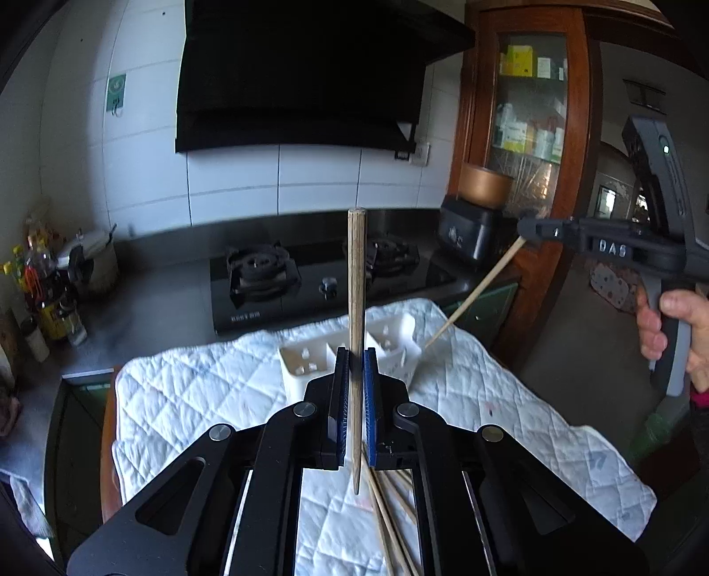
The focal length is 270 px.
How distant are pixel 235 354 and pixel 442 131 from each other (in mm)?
1249

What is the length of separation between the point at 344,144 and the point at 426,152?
1.490ft

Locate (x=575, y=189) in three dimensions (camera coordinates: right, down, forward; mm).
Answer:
(810, -360, 727)

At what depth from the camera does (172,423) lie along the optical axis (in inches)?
12.31

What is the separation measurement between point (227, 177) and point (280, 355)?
768 mm

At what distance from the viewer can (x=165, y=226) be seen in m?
0.77

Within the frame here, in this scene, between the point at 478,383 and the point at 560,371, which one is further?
the point at 560,371

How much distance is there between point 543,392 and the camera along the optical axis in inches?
55.15

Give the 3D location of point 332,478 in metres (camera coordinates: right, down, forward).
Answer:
(-0.034, 0.250, 0.292)

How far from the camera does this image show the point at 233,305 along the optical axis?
0.64m

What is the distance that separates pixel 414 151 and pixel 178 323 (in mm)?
1043

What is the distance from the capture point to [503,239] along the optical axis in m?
0.92

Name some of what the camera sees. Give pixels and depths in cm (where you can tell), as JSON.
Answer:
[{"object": "quilted cloth", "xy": [199, 390], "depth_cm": 38.1}, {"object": "wooden chopstick", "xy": [356, 283]}]

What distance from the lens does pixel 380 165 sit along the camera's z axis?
106.0cm

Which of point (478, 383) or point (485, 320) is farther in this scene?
point (485, 320)

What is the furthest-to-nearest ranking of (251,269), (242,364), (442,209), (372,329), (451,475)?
(442,209)
(251,269)
(242,364)
(372,329)
(451,475)

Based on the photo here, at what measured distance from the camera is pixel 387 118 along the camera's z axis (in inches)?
34.74

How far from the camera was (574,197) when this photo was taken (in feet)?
2.42
